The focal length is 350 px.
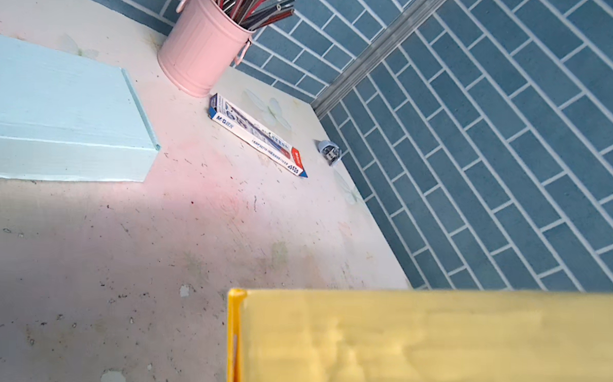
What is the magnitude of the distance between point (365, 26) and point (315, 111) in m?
0.220

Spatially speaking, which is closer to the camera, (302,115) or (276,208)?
(276,208)

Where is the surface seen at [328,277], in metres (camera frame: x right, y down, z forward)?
(0.028, 0.120, 0.514)

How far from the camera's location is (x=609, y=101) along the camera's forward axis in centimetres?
69.5

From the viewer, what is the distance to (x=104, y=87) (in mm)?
308

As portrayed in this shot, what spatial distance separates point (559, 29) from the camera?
74.1 cm

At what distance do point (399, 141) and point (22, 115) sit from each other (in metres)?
0.767

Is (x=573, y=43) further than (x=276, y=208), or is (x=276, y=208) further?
(x=573, y=43)

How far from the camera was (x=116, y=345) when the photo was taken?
9.02 inches

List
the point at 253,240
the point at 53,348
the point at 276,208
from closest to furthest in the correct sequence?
the point at 53,348 → the point at 253,240 → the point at 276,208

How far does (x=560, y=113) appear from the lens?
726 mm

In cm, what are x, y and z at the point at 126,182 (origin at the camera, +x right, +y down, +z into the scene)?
(-18.0, -0.8, 31.9)

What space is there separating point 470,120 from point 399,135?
0.445 feet

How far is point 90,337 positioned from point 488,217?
739mm

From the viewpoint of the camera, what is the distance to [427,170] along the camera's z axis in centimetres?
83.2

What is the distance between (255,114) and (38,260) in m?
0.459

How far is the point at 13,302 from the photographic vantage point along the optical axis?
191mm

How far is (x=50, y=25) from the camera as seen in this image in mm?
356

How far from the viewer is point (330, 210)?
25.65 inches

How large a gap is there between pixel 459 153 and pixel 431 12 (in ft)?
0.988

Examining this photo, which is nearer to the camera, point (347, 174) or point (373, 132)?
point (347, 174)

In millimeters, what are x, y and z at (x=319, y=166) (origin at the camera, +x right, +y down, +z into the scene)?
(18, -41, 724)

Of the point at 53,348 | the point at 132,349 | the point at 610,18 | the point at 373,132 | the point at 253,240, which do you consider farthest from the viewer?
the point at 373,132
